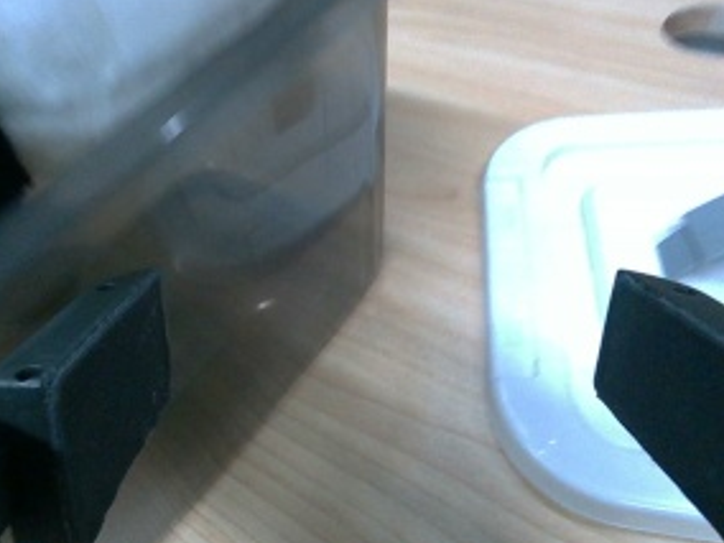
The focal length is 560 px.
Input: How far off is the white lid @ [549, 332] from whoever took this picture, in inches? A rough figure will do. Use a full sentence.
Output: The white lid @ [549, 332] is at a depth of 8 inches.
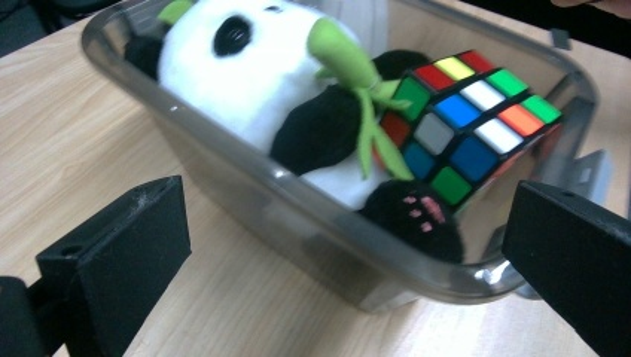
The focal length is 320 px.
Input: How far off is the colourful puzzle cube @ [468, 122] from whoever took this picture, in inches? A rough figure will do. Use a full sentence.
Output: The colourful puzzle cube @ [468, 122] is at a depth of 5 inches.
